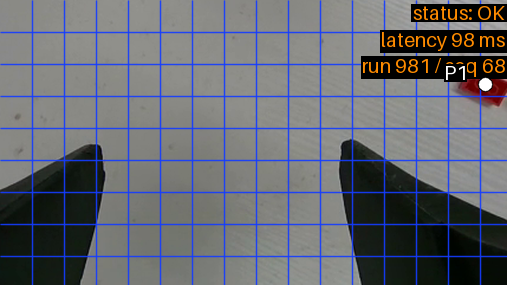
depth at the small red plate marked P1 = 28.1 centimeters
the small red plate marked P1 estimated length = 2.7 centimeters
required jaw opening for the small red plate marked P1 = 1.9 centimeters
